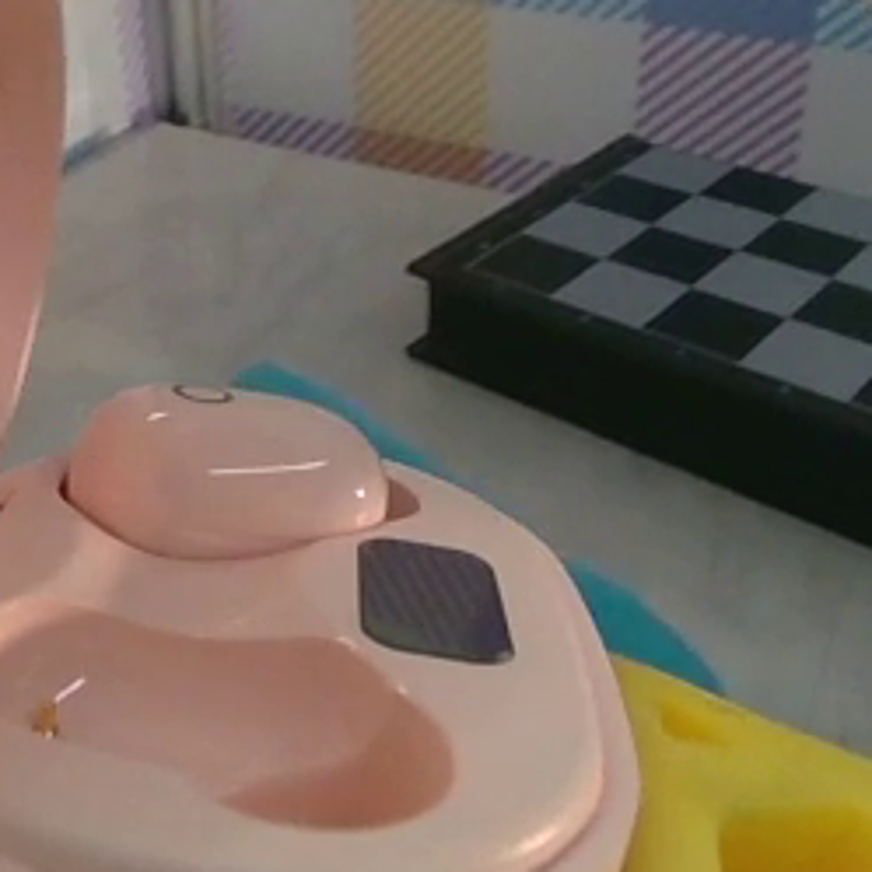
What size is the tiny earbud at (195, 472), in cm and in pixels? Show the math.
Real size ≈ 2.1 cm
Edges: (70, 462), (388, 488)
Apparent size = sqrt((388 - 70)^2 + (488 - 462)^2) = 319 px
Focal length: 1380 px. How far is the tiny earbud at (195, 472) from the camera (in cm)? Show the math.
Depth = focal length * real size / apparent size = 1380 * 2.1 / 319 = 9.1 cm
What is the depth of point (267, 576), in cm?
8.0
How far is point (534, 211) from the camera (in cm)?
61.1
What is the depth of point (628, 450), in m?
0.519
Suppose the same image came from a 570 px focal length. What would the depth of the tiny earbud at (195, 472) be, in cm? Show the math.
Depth = focal length * real size / apparent size = 570 * 2.1 / 319 = 3.8 cm
